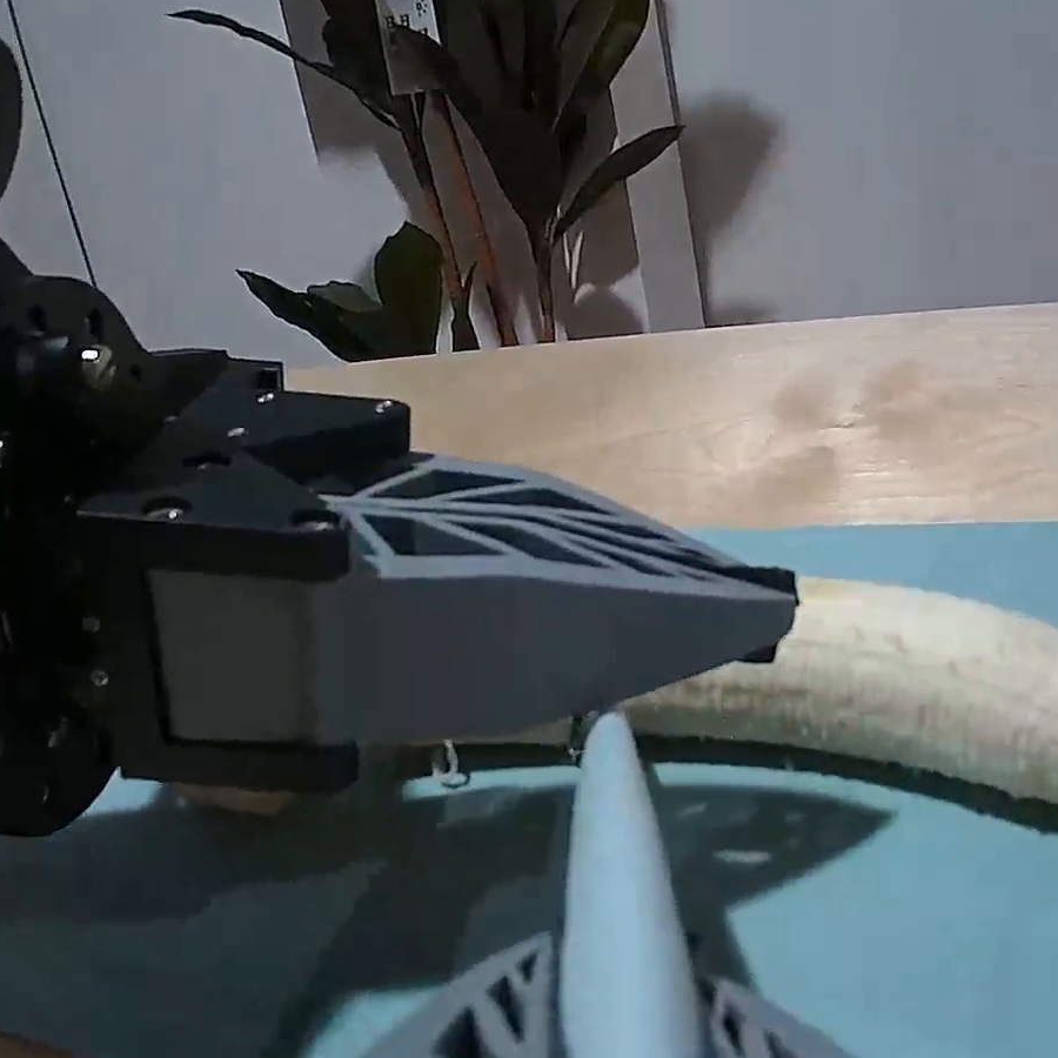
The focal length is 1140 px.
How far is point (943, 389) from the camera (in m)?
0.381
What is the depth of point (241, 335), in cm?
211.8
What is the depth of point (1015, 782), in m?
0.165
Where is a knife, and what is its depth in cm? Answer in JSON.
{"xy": [616, 871], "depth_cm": 10.8}
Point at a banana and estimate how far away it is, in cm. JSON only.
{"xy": [976, 705], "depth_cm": 16.5}
